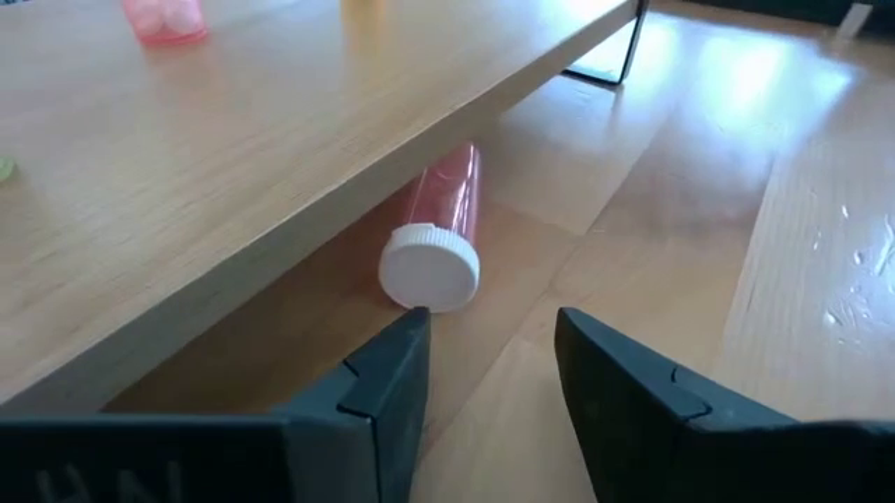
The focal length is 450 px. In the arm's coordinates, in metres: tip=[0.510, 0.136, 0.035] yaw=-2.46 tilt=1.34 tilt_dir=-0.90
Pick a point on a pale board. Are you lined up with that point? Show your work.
Pale board: at (210, 166)
Where the gripper would land if it went straight down: (486, 389)
Gap right in the image ≈ -0.070 m
Gap up in the image ≈ 0.020 m
Image right, in the arm's axes = (cos(yaw), sin(yaw)) = (cos(-2.46), sin(-2.46)) = (-0.777, -0.630)
Image up, in the arm's axes = (-sin(yaw), cos(yaw)) = (0.630, -0.777)
Move = gap right · image right + gap up · image up = -0.070 · (-0.777, -0.630) + 0.020 · (0.630, -0.777) = (0.067, 0.029) m
New position = tip + move = (0.510, 0.136) + (0.067, 0.029) = (0.577, 0.165) m
Distance to move = √(0.067² + 0.029²) = 0.073 m
Lined up (within 0.02 m)? 0.073 ≥ 0.02, so no
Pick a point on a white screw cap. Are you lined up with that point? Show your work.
White screw cap: at (437, 239)
Where the gripper would land if it went straight down: (486, 389)
Gap right in the image ≈ -0.015 m
Gap up in the image ≈ 0.025 m
Image right, in the arm's axes = (cos(yaw), sin(yaw)) = (cos(-2.46), sin(-2.46)) = (-0.777, -0.630)
Image up, in the arm's axes = (-sin(yaw), cos(yaw)) = (0.630, -0.777)
Move = gap right · image right + gap up · image up = -0.015 · (-0.777, -0.630) + 0.025 · (0.630, -0.777) = (0.027, -0.010) m
New position = tip + move = (0.510, 0.136) + (0.027, -0.010) = (0.537, 0.126) m
Distance to move = √(0.027² + (-0.010)²) = 0.029 m
Lined up (within 0.02 m)? 0.029 ≥ 0.02, so no
